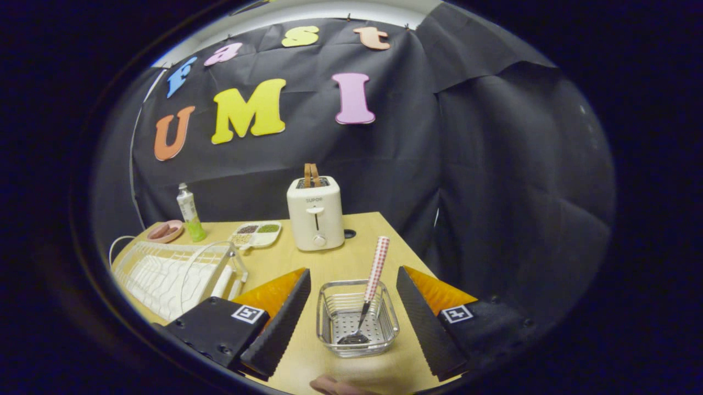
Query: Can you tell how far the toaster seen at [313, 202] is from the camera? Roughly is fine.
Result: 15 inches.
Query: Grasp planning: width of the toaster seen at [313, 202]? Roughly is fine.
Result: 5 inches.
